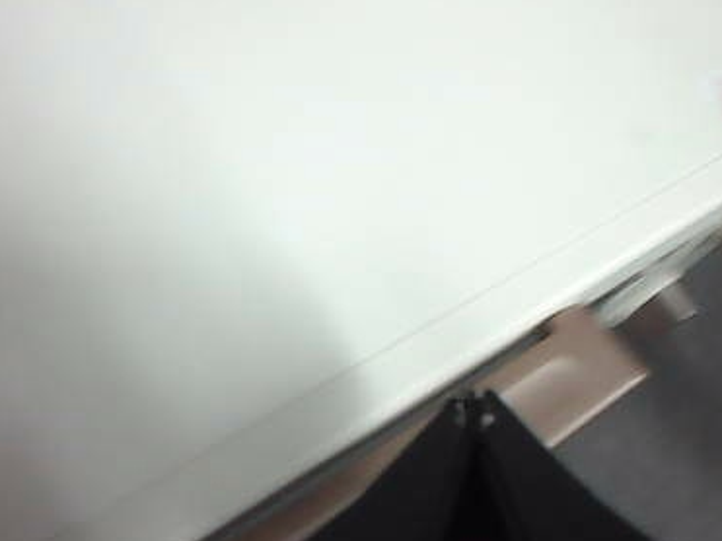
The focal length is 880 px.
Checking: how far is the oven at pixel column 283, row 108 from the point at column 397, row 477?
about 14.4 centimetres
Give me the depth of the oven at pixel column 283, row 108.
about 22.8 centimetres
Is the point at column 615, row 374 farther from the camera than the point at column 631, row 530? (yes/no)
yes
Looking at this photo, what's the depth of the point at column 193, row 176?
about 21.4 centimetres
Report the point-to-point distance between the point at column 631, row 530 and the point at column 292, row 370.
about 11.8 centimetres
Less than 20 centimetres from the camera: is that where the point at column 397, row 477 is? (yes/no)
yes
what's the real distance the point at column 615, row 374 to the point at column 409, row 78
about 9.7 centimetres
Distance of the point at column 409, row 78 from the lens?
about 24.2 centimetres
